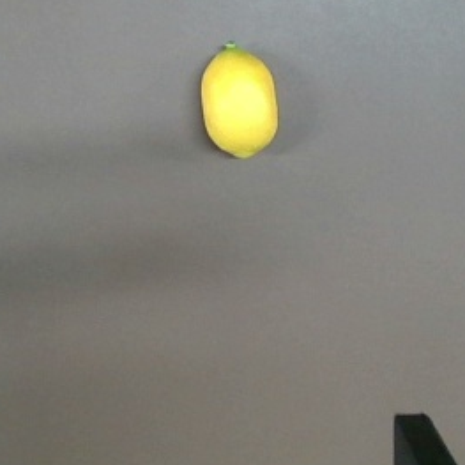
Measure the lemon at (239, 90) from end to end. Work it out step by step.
True size ≈ 8.7 cm
Edges: (239, 48), (239, 158)
Size in the image = 158 - 48 = 110 px
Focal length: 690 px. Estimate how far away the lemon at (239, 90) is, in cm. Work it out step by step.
Distance = focal length * true size / size in the image = 690 * 8.7 / 110 = 54.6 cm
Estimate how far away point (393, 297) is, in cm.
61.7
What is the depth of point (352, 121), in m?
0.587
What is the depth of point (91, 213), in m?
0.606
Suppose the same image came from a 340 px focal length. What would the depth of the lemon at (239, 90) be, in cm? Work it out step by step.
Distance = focal length * true size / size in the image = 340 * 8.7 / 110 = 26.9 cm
